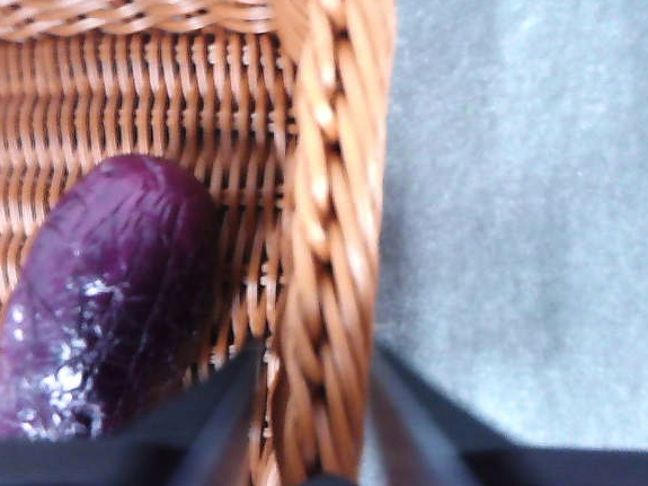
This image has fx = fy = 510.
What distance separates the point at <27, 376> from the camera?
0.110 meters
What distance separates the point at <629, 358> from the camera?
0.134 meters
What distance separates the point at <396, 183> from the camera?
0.148 meters
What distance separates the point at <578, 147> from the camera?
0.136 meters
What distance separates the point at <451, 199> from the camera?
0.145 meters
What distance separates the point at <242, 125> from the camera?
0.149 meters
